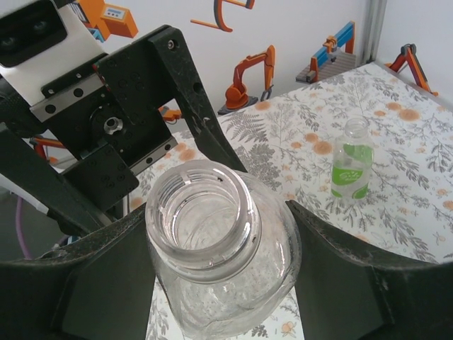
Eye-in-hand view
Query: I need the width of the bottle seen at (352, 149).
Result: About 5.4 centimeters.
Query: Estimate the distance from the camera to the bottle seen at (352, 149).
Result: About 39.9 centimeters.
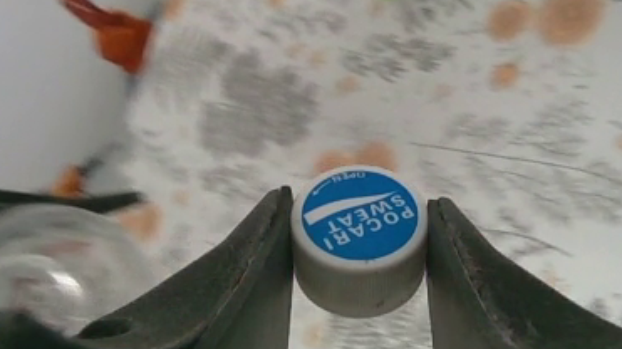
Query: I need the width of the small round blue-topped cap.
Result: About 2.4 centimeters.
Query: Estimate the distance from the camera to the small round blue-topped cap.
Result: About 12.8 centimeters.
